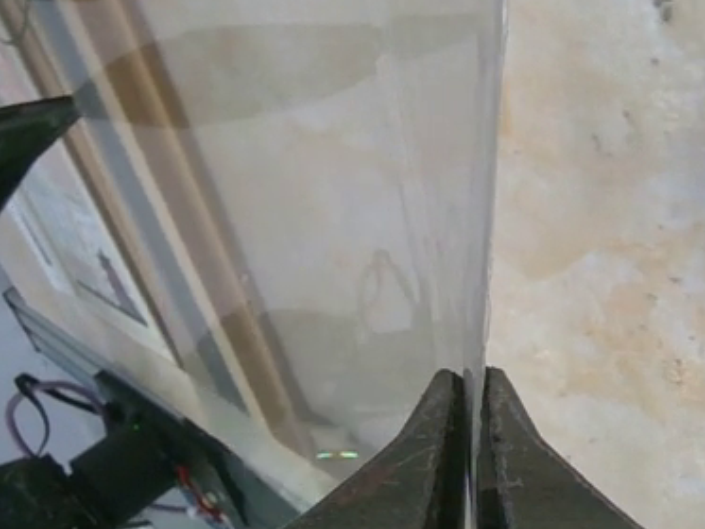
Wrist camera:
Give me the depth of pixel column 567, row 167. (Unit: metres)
Looks like 0.186 m.
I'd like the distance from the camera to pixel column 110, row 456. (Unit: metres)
Roughly 0.640 m from the viewpoint.
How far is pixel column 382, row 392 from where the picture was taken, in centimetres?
About 33.2 cm from the camera.
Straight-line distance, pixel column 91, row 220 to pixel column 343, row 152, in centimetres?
Close to 27.4 cm.
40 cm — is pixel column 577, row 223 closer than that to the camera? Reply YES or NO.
YES
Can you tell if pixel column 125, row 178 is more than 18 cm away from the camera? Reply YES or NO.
YES
